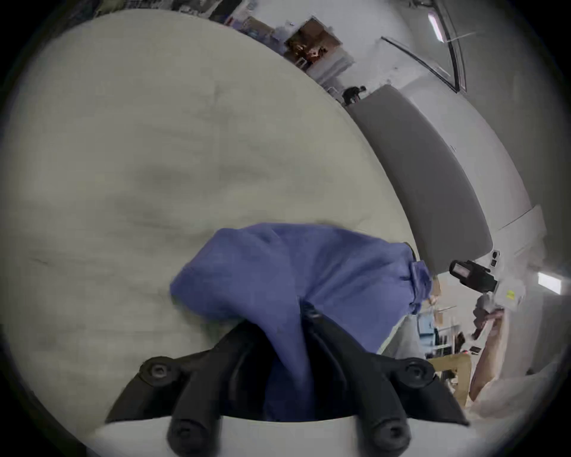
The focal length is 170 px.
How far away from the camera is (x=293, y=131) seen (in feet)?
0.963

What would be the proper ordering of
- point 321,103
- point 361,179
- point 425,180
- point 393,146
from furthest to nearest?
point 393,146 → point 425,180 → point 321,103 → point 361,179

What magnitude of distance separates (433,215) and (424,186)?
18.2 cm

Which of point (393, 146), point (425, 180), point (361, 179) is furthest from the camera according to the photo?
point (393, 146)

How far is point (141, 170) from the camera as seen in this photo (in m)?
0.098

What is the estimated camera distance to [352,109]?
1173mm

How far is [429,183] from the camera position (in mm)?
754

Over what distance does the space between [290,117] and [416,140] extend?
1.040 m

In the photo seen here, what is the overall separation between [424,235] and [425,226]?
51mm

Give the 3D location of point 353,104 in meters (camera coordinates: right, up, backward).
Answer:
(0.604, 1.110, -1.171)

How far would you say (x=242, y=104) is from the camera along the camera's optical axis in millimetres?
217

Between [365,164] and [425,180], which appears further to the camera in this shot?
[425,180]

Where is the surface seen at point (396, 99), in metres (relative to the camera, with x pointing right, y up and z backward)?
(0.855, 1.001, -0.865)

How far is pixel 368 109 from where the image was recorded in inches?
41.83

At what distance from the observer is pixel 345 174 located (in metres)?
0.405

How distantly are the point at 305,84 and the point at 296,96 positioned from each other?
0.401m

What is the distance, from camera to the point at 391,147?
3.081ft

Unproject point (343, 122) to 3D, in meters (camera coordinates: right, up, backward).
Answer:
(0.322, 0.591, -0.784)

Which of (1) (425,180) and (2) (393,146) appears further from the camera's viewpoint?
(2) (393,146)

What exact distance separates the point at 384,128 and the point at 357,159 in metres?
0.763

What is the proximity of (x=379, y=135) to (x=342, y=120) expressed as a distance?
472 mm

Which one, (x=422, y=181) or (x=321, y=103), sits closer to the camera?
(x=321, y=103)

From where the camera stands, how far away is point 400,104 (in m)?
0.851
